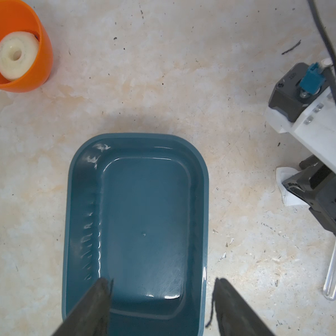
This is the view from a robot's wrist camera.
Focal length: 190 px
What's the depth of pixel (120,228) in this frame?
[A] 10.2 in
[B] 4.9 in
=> A
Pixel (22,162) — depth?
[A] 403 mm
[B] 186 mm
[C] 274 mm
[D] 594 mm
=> C
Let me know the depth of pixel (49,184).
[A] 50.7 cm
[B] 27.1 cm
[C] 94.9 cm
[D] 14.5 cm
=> B
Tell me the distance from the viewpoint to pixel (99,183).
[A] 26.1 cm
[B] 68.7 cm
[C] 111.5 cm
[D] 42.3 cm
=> A
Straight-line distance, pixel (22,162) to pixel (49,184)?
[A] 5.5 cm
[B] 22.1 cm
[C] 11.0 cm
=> A
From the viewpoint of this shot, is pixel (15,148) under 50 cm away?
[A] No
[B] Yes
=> B
